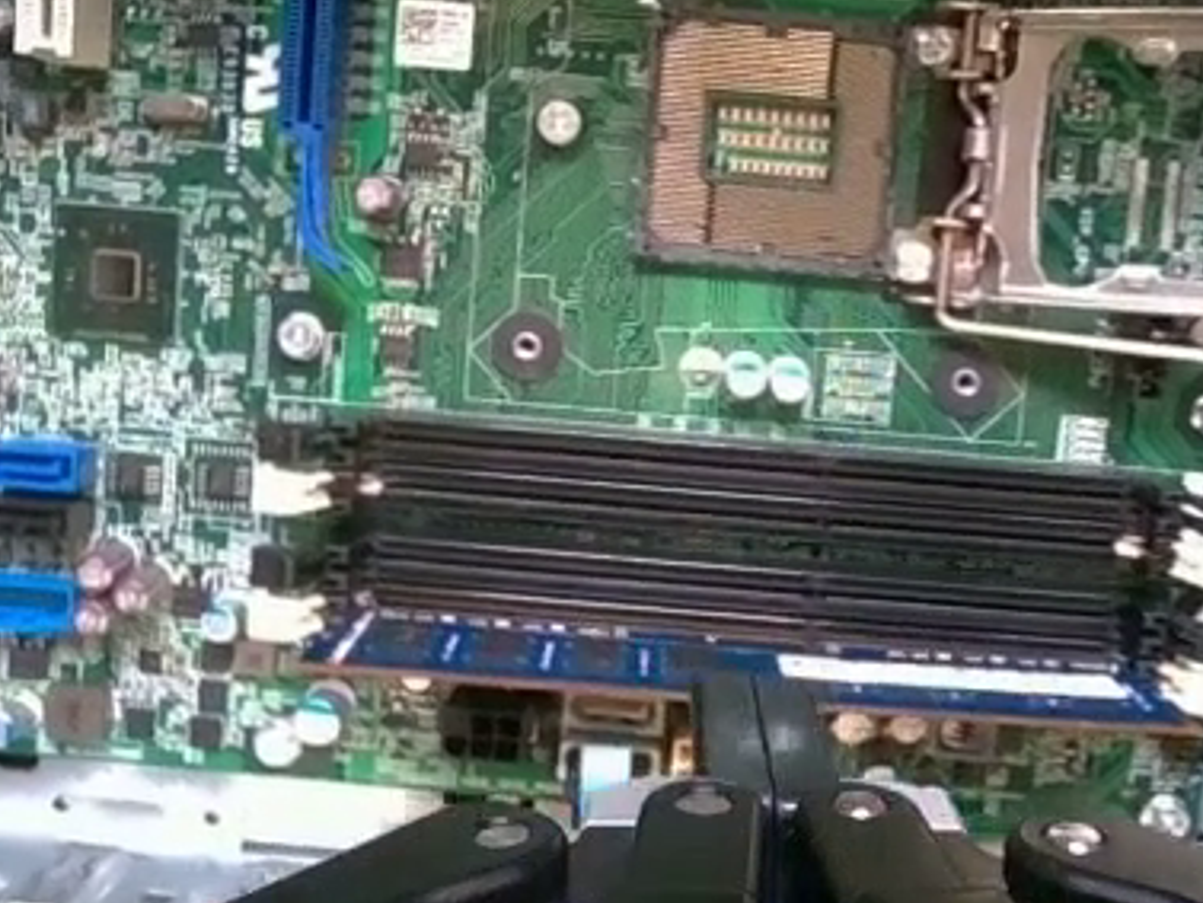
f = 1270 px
> If this photo were flipped upside down, would the empty processor socket seen at (764,141) appear below the ram seen at (601,646)?
yes
> If the image were displayed upside down on a monitor, which of the ram seen at (601,646) or the empty processor socket seen at (764,141) would a viewer see further down the screen?
the empty processor socket
